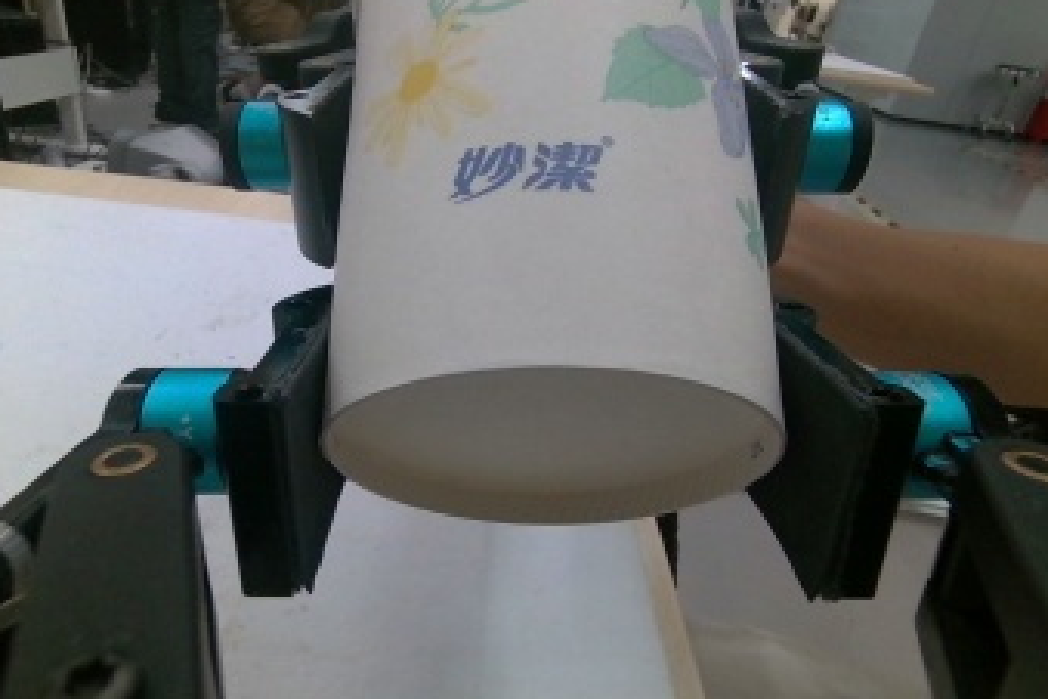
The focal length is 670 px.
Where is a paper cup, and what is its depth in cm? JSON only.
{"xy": [551, 381], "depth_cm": 6.9}
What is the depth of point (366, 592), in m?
0.23
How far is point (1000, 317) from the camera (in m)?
0.25
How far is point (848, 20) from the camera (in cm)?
414.1
